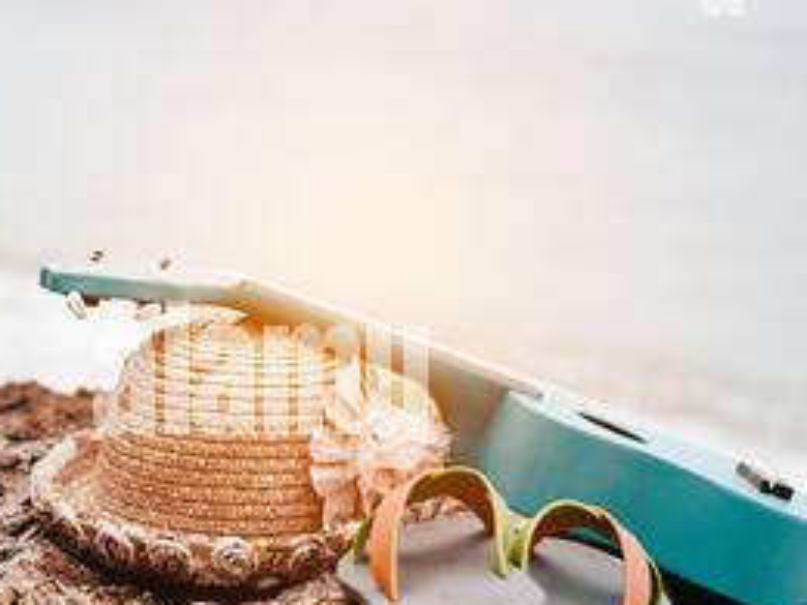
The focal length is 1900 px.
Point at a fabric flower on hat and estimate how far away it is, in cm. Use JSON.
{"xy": [374, 442], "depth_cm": 110.4}
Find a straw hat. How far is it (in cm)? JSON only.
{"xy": [231, 457], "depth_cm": 110.8}
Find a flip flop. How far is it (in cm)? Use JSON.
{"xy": [442, 566], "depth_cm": 105.4}
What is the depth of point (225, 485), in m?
1.107
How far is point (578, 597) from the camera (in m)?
1.069
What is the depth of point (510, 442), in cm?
118.3
